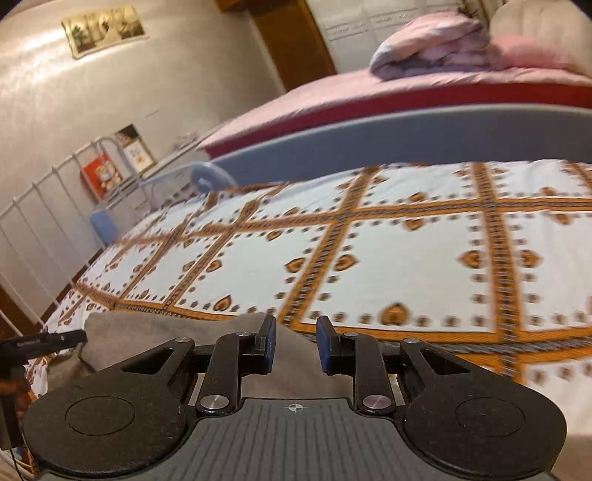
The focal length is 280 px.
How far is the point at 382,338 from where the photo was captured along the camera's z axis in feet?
0.682

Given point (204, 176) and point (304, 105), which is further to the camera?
point (304, 105)

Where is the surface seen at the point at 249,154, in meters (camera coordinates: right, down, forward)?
(-0.205, -0.448, 1.166)

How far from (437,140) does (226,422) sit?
0.986m

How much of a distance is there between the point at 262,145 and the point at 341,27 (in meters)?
2.908

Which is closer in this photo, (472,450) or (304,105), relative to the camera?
(472,450)

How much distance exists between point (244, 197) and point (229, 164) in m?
0.776

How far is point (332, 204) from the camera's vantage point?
16.14 inches

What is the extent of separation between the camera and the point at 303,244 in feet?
1.165

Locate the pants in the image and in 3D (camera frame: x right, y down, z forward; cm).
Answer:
[155,333], at (-16.3, 9.1, 28.5)

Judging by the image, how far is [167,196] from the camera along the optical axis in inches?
79.96

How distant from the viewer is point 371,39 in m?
2.558

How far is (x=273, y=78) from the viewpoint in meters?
3.757

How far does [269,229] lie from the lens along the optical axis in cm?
41.7

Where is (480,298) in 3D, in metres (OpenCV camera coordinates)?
(0.155, 0.036, 0.193)

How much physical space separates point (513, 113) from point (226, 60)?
3.527 m

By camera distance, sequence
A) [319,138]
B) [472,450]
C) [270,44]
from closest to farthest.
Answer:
[472,450], [319,138], [270,44]

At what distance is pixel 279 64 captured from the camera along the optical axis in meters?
3.532
